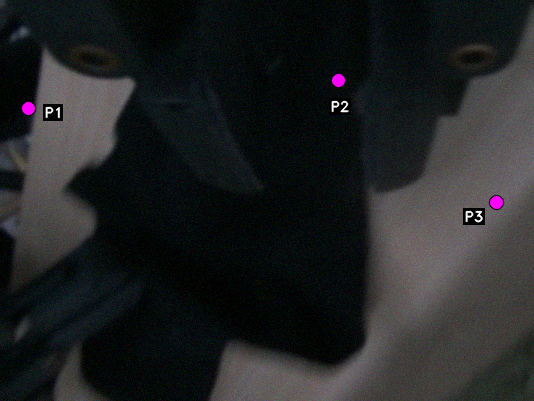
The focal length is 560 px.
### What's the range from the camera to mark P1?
18.5 inches

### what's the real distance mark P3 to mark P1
16.5 inches

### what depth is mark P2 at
5.3 inches

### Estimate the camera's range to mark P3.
5.4 inches

